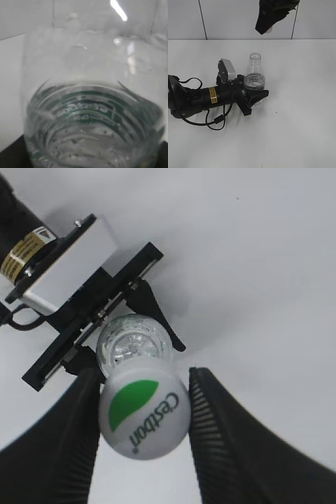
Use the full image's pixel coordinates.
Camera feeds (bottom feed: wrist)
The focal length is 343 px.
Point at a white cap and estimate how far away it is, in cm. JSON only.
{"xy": [144, 412], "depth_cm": 10.8}
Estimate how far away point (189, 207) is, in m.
0.372
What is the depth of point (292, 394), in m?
0.356
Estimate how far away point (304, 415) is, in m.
0.354
